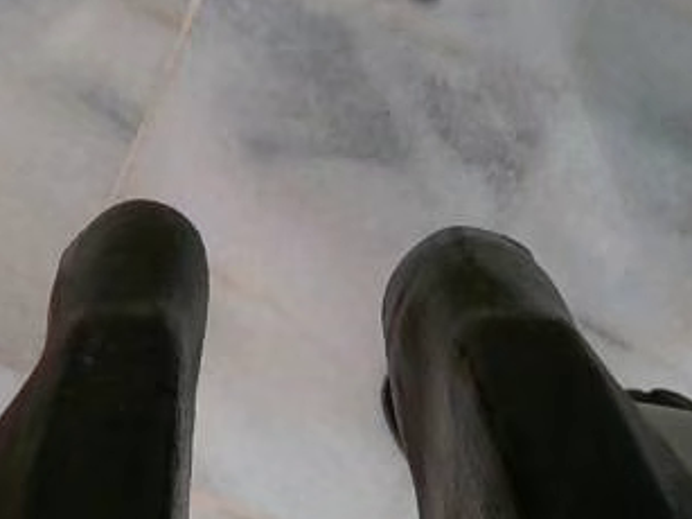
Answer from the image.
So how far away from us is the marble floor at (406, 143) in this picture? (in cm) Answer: About 65.4 centimeters from the camera.
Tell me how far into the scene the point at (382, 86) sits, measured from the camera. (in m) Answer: It's 0.657 meters away.
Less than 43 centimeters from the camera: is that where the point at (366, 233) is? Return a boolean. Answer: False
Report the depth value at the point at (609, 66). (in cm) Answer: Somewhere near 65.3 centimeters.
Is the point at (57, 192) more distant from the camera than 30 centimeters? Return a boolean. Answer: True
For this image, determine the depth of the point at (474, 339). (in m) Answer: 0.076 meters from the camera.
